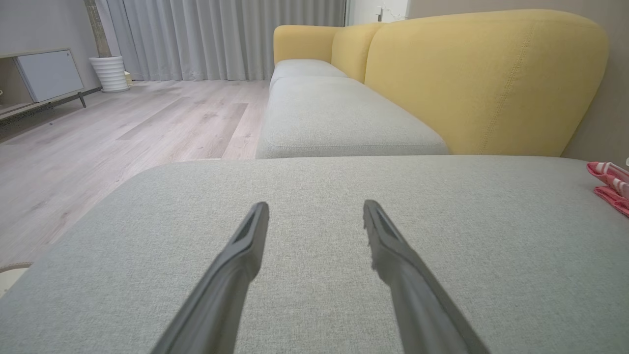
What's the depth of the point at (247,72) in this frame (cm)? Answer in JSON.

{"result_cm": 349.4}

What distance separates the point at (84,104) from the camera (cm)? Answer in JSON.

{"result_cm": 211.4}

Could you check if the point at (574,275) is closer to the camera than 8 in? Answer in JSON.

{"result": false}

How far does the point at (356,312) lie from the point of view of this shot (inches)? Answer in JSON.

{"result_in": 8.4}

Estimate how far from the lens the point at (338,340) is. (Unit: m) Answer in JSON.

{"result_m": 0.195}

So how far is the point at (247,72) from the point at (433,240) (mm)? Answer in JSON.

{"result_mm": 3829}

